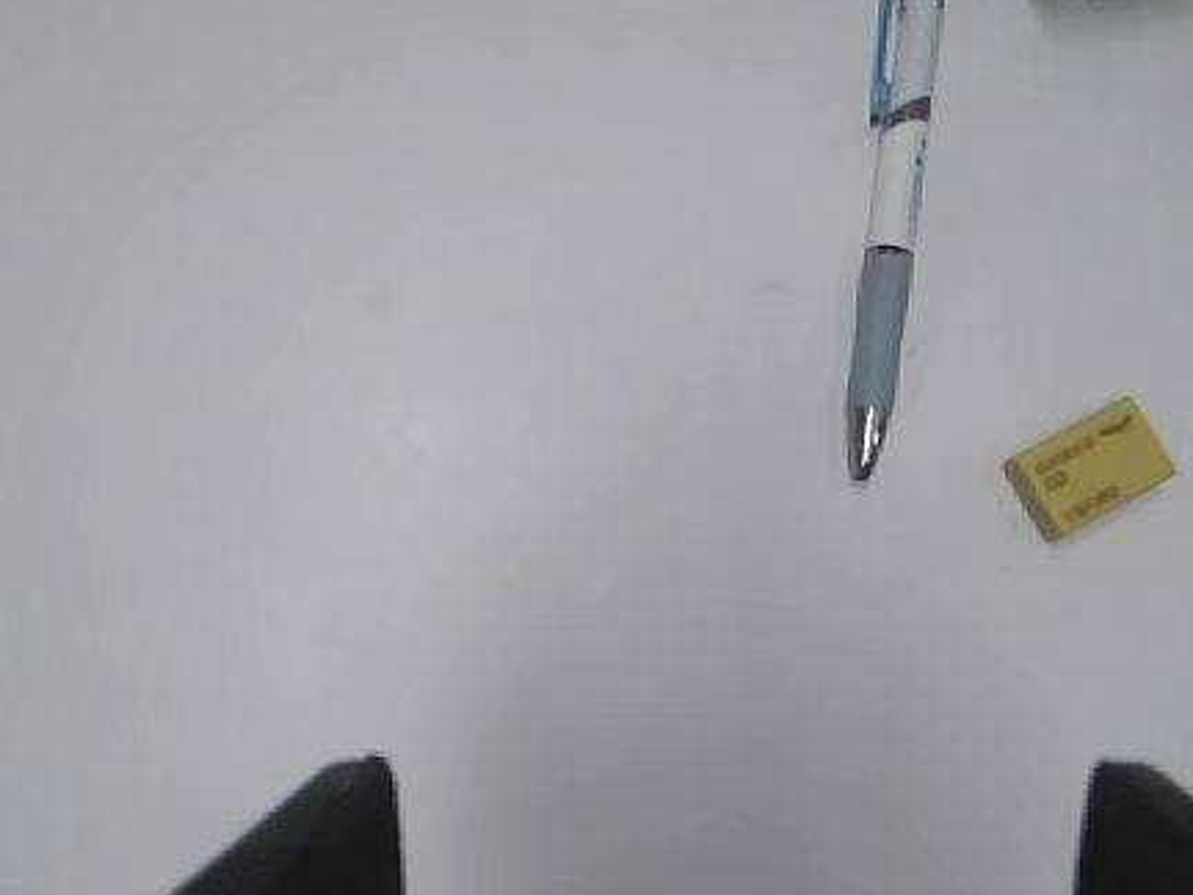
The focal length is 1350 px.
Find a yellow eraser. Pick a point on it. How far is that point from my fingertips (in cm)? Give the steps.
Where the fingertips would meet: at (732, 848), depth ≈ 12.0 cm
Yellow eraser: at (1092, 462), depth ≈ 30.3 cm
Forward = object depth − fingertip depth = 30.3 − 12.0 = 18.3 cm
Right of the fingertips ≈ 8.3 cm
Down from the fingertips ≈ -3.8 cm
Straight-line distance = √(forward² + right² + down²) = √(18.3² + 8.3² + (-3.8)²) = 20.5 cm
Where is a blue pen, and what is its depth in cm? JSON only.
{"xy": [893, 172], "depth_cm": 31.6}
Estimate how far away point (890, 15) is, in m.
0.327
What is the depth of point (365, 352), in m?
0.303
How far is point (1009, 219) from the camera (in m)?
0.325
